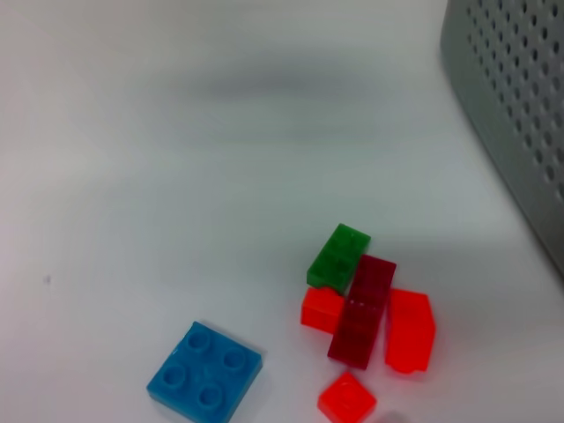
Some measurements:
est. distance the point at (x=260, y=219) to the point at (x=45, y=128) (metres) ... 0.138
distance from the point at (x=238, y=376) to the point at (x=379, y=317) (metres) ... 0.060
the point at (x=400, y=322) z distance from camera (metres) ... 0.206
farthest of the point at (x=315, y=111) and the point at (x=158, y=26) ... point at (x=158, y=26)
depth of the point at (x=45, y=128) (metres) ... 0.301
